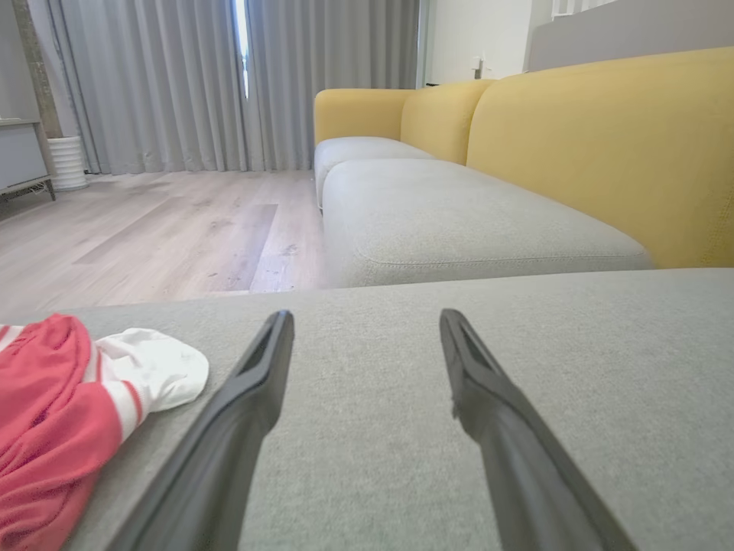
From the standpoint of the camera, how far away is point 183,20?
304.8cm

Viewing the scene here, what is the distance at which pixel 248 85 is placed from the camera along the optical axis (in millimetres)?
3297

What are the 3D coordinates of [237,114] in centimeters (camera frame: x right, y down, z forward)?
(-115.8, -144.0, 337.3)

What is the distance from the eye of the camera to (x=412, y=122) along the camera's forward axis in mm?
2378

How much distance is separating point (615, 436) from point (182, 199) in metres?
2.668

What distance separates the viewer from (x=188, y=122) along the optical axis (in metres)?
3.328

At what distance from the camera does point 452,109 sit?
172.7cm

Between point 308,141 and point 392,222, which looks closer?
point 392,222

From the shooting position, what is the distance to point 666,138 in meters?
0.689

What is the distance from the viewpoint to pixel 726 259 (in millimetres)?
622

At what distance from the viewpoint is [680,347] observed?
11.25 inches

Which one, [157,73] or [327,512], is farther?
[157,73]

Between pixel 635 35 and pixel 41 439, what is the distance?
1588 millimetres

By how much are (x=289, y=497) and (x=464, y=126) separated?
1.710m

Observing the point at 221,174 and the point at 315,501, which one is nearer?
the point at 315,501

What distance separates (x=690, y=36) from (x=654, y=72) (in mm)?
404

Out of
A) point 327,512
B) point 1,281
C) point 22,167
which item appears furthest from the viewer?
point 22,167

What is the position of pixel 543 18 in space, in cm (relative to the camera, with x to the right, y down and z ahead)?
(76.3, -111.3, 162.8)

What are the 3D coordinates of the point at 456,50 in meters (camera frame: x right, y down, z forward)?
(0.586, -1.483, 2.495)

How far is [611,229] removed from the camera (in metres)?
0.730

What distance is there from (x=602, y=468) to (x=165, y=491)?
8.38 inches

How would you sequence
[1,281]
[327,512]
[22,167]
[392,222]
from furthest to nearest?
[22,167] → [1,281] → [392,222] → [327,512]

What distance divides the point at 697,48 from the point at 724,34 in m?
0.070
